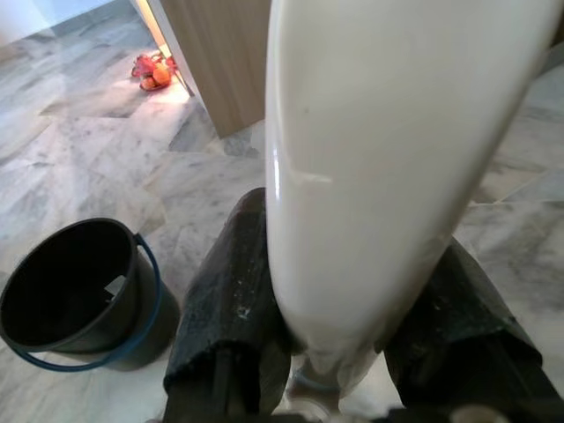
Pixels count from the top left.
Input: If you measured straight from pixel (98, 193) to pixel (126, 152) with a ruler, what would you get?
Output: Straight-line distance, pixel (98, 193) to pixel (126, 152): 20.6 cm.
Input: In this picture, how far from the camera is pixel (126, 152)?
Output: The distance between the lens and pixel (126, 152) is 137.0 cm.
Input: Distance of pixel (508, 211) relative to pixel (218, 390)?
Output: Pixel (218, 390) and pixel (508, 211) sit about 98.7 cm from each other.
